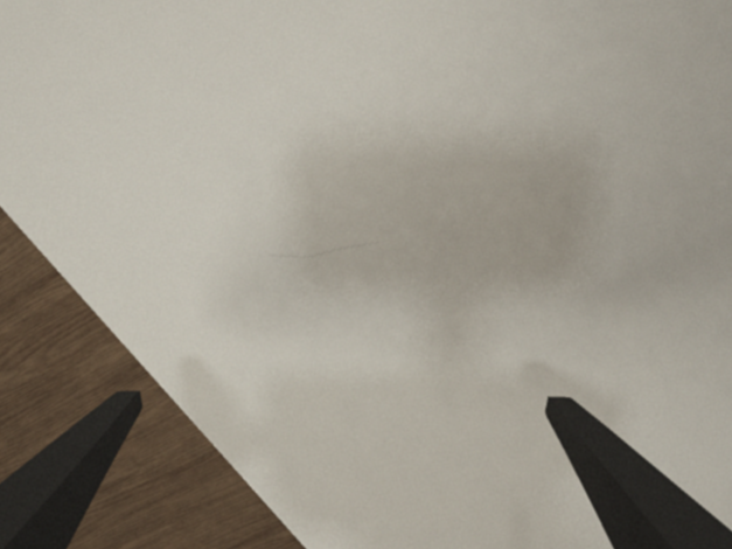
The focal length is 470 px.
(1) Please report the distance between the lens and the point at (159,355). I need it in centimeters.
Solution: 14.2cm.
(2) Report the depth value at the point at (260,50). I need it in centimeters.
Solution: 11.0cm.
(3) Is the camera closer to the point at (661,287) than to the point at (370,58)? True or false?
Solution: False
(4) what depth is the point at (267,182) at
I need it in centimeters.
Solution: The camera is 12.2cm from the point at (267,182).
(5) Find the distance between the point at (23,450) and the camera. I need it in centimeters.
Solution: The point at (23,450) sits about 125.4cm away.
(6) Quick one: depth of the point at (729,438) (centimeters)?
Solution: The point at (729,438) sits about 16.2cm away.
(7) Now find how far the point at (370,58) is from the point at (729,438). I need it in centimeters.
Solution: Approximately 16.7cm.
(8) How far would I have to move to get from the point at (23,450) to the point at (159,355) in a straight line (centimeters)?
Solution: roughly 149.1cm
